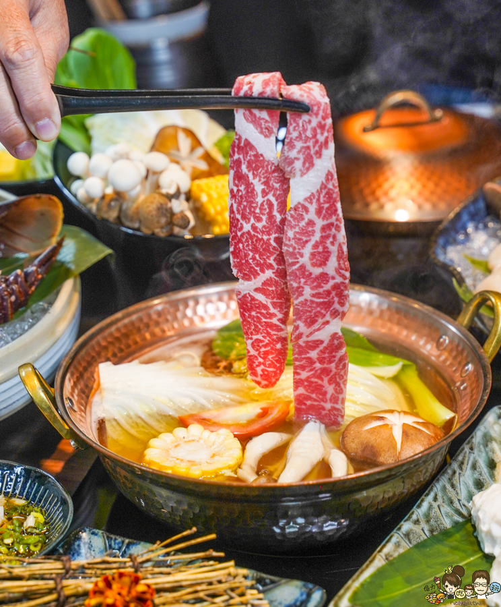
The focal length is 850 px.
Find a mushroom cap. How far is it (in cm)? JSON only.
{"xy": [388, 438], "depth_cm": 43.2}
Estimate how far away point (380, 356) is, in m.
0.517
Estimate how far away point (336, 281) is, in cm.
44.0
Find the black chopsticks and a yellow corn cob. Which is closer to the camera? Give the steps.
Black chopsticks: at (163, 100), depth ≈ 39.4 cm
Yellow corn cob: at (194, 452), depth ≈ 43.9 cm
Compare the depths: 39.4 < 43.9
Answer: black chopsticks
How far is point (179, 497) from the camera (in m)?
0.408
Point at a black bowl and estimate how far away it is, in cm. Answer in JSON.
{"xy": [134, 242], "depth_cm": 64.2}
